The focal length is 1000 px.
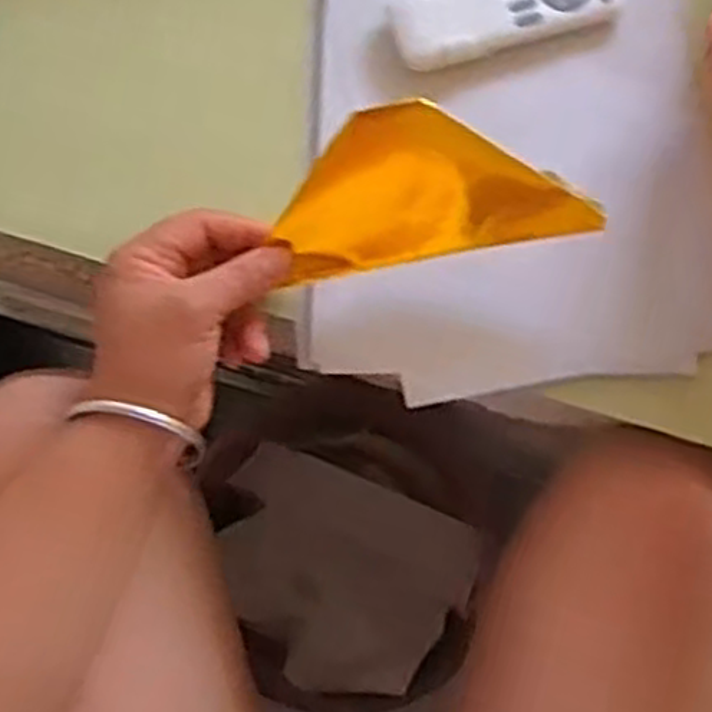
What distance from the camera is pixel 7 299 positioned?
0.916 metres

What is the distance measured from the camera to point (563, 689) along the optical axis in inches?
19.48

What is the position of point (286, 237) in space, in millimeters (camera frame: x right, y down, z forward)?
(-34, -58, 491)

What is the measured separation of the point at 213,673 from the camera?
0.536 m

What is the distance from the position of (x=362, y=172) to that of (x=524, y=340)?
11.8 centimetres

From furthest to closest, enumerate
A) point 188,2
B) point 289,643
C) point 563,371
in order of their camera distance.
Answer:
point 289,643
point 188,2
point 563,371

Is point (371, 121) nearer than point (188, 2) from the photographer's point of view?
Yes

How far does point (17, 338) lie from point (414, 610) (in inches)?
18.02

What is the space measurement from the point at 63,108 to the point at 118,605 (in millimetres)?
295

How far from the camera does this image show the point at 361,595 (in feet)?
2.542

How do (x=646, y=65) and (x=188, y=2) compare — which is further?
(x=188, y=2)

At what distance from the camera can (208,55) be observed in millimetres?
614

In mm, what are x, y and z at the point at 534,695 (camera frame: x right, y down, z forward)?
(89, 170, 501)

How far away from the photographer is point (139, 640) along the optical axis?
0.496 m

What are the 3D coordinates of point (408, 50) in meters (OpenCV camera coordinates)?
(0.028, -0.162, 0.526)

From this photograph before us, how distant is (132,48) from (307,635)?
1.386 feet

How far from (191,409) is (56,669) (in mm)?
132

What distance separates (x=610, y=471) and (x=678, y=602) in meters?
0.071

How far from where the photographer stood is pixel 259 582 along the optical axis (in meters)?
0.755

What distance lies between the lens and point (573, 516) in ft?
1.691

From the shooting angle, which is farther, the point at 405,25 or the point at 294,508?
the point at 294,508

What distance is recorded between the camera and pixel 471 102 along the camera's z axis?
53.3 cm

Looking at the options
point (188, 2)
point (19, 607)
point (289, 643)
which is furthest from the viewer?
point (289, 643)
